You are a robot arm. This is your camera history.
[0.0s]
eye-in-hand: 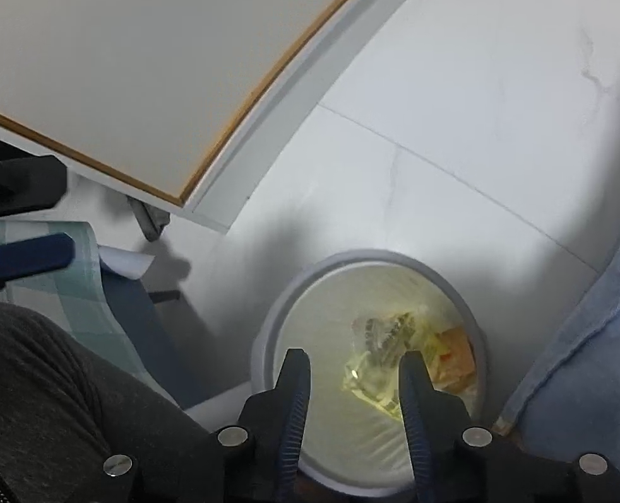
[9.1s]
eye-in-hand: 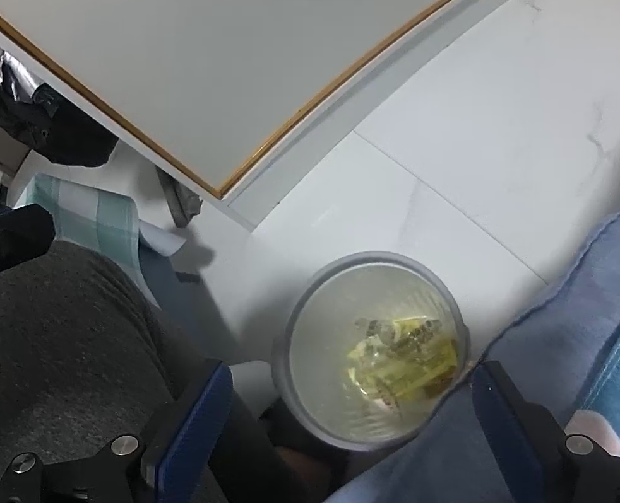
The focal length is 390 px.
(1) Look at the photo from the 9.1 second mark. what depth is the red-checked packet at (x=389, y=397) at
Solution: 502mm
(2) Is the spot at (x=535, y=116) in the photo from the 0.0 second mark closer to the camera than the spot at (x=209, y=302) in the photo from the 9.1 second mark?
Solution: Yes
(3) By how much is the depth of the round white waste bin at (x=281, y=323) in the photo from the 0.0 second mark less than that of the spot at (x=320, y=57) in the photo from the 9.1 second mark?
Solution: 282mm
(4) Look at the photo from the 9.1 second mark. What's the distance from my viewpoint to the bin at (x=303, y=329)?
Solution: 440mm
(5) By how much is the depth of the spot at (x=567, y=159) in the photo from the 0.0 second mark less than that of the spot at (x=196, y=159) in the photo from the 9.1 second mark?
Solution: 179mm
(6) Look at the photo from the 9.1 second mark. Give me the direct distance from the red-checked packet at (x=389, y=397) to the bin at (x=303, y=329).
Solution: 172mm
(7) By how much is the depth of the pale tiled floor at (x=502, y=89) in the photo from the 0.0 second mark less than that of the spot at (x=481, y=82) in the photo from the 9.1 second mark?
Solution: 168mm
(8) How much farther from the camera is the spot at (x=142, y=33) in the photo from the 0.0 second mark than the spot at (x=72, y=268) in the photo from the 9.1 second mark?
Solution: 172mm
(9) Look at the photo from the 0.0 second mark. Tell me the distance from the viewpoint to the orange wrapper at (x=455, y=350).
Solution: 421mm
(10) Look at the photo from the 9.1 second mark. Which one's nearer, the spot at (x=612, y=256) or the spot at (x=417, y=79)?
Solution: The spot at (x=612, y=256)
